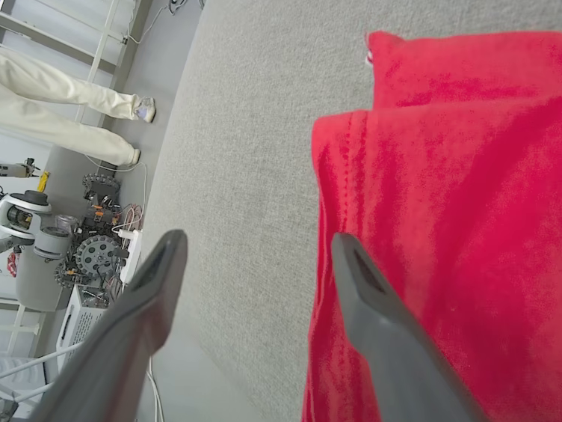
Question: Say whether the red garment at (x=553, y=239) is located less than 0.07 m from the camera that shot this. Reply YES or NO.
Answer: NO

Question: Say whether pixel (x=438, y=215) is located less than 0.08 m from the camera that shot this. Reply YES or NO.
Answer: NO

Question: Say whether pixel (x=403, y=390) is located less than 0.05 m from the camera that shot this. Reply YES or NO.
Answer: NO

Question: Say whether pixel (x=391, y=244) is located less than 0.072 m from the camera that shot this. Reply YES or NO.
Answer: NO

Question: Say whether pixel (x=244, y=347) is located less than 0.6 m from the camera that shot this. Reply YES or NO.
Answer: YES

Question: Say whether pixel (x=124, y=111) is located less than 1 m from the camera that shot this. Reply YES or NO.
Answer: NO

Question: Verify: pixel (x=276, y=143) has smaller depth from the camera than pixel (x=139, y=372). Reply YES or NO.
Answer: NO

Question: Estimate, in the real 3D scene, the distance from pixel (x=244, y=347) to the red garment at (x=553, y=239). (in m)
Answer: 0.203 m

